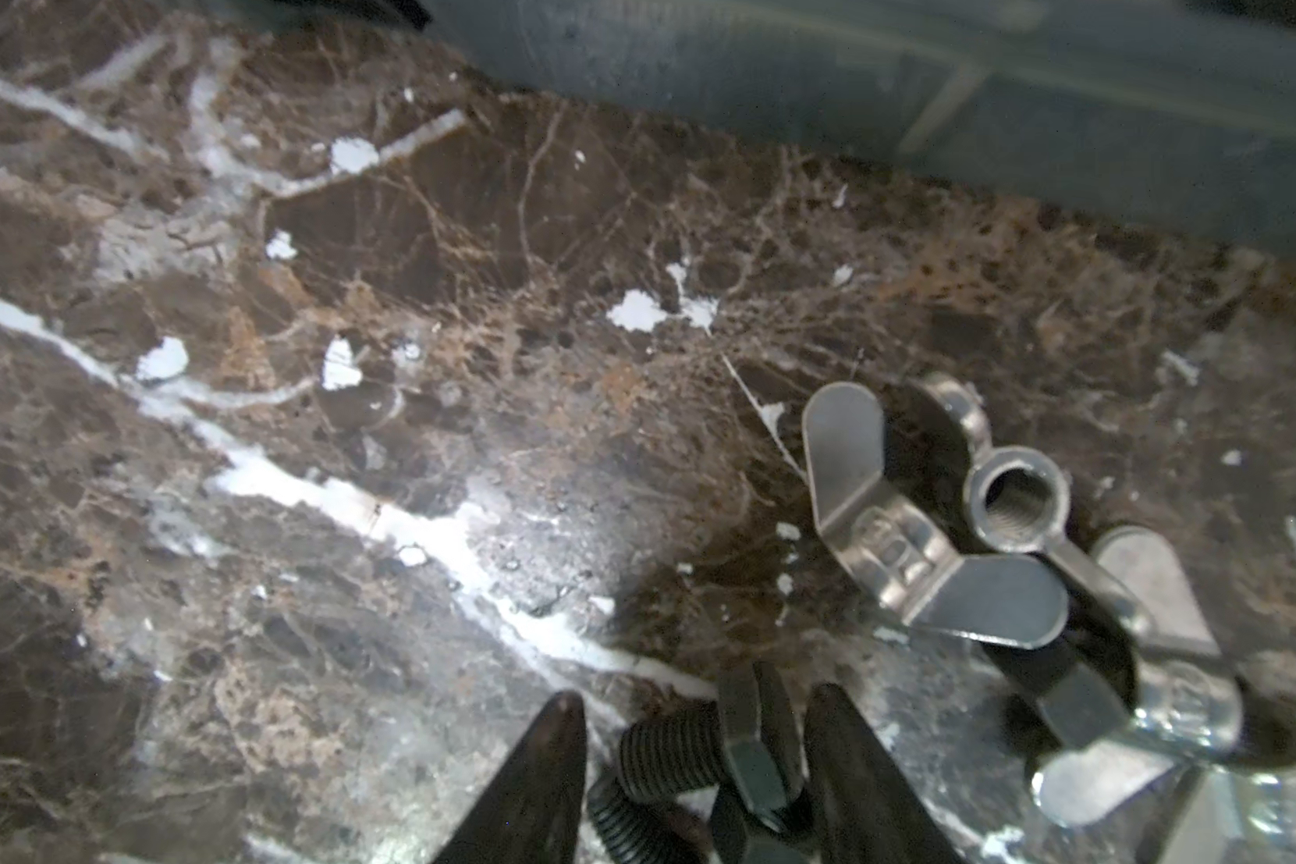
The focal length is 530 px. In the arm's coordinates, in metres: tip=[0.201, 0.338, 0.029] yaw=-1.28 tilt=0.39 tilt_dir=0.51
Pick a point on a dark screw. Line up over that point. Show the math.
Dark screw: at (655, 861)
Where the gripper would land: (700, 662)
Offset right in the picture ≈ -0.008 m
Offset up in the picture ≈ -0.035 m
Picture right, in the arm's axes = (cos(yaw), sin(yaw)) = (cos(-1.28), sin(-1.28)) = (0.287, -0.958)
Picture up, in the arm's axes = (-sin(yaw), cos(yaw)) = (0.958, 0.287)
Move = offset right · picture right + offset up · picture up = -0.008 · (0.287, -0.958) + (-0.035) · (0.958, 0.287) = (-0.036, -0.002) m
Target = tip + move = (0.201, 0.338) + (-0.036, -0.002) = (0.165, 0.336) m
Length of the move = √((-0.036)² + (-0.002)²) = 0.036 m
Lined up before moving (within 0.02 m)? 0.036 ≥ 0.02, so no
